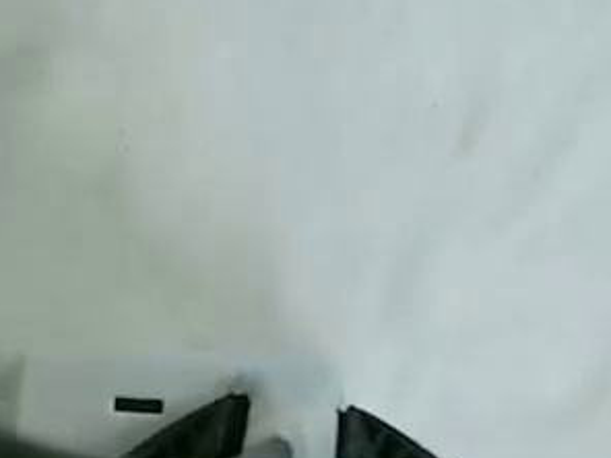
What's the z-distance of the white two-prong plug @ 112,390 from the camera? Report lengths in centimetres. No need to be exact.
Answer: It's roughly 14 centimetres from the lens.
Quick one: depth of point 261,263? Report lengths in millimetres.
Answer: Point 261,263 sits about 141 millimetres away.
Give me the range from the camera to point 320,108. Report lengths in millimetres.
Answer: 147 millimetres or so.
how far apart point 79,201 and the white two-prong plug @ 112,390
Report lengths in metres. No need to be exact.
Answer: I get 0.03 metres.
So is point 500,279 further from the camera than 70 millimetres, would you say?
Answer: Yep
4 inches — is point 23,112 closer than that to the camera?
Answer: Nope
